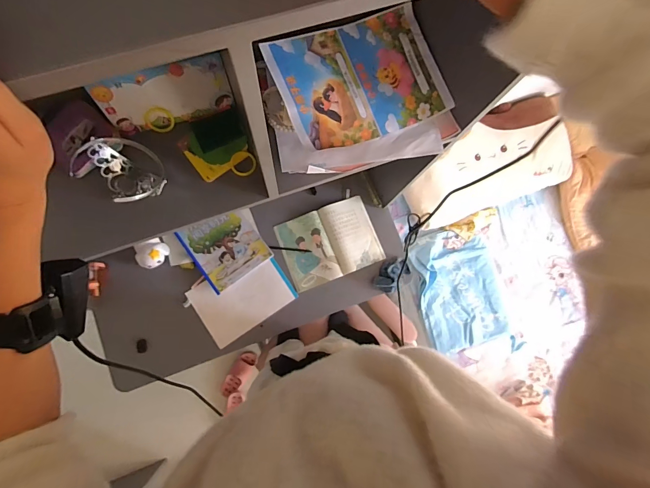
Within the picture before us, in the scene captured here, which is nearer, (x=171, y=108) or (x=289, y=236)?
(x=171, y=108)

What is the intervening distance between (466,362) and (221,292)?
40.58 inches

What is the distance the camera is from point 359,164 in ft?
1.909

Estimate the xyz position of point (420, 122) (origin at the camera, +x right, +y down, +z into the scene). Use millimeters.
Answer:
(175, -223, 617)

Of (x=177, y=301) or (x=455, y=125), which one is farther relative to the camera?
(x=177, y=301)

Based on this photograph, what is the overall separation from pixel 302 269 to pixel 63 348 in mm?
775

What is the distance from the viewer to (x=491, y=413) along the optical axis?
0.275 metres

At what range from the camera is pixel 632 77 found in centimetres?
13.7

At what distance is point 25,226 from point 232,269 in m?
0.844

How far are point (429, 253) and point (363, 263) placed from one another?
1.318 ft

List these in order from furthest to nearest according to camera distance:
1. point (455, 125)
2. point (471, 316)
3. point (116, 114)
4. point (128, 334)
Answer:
1. point (471, 316)
2. point (128, 334)
3. point (455, 125)
4. point (116, 114)

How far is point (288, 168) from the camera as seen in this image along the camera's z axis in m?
0.575

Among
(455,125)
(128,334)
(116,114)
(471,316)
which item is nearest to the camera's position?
(116,114)

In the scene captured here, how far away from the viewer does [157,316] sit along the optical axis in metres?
1.037

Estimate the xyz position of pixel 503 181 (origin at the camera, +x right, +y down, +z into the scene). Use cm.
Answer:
(73.7, -26.0, 139.1)

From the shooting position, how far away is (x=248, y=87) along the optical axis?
0.276m

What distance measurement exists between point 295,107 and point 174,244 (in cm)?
71.0

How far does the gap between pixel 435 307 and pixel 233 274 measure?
82.5 cm

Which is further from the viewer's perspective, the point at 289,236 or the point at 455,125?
the point at 289,236

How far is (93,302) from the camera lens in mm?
1015

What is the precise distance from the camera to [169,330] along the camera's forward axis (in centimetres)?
103.8

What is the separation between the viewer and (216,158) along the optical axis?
583 mm

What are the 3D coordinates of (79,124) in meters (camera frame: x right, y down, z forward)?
(-0.390, -0.189, 0.534)
